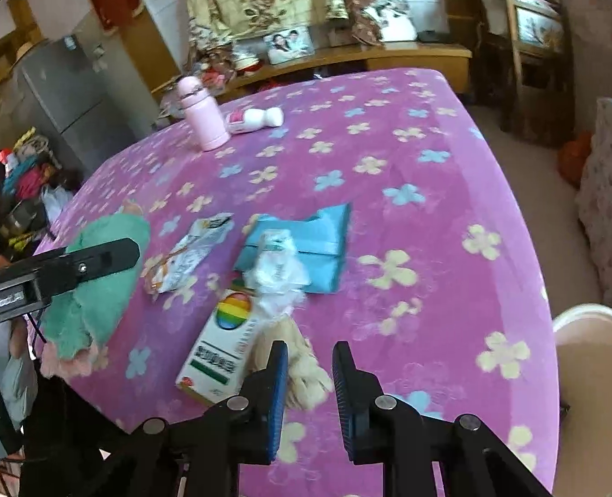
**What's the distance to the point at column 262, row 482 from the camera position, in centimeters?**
13.7 centimeters

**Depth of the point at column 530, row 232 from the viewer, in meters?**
0.682 meters

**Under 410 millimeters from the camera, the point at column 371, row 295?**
yes

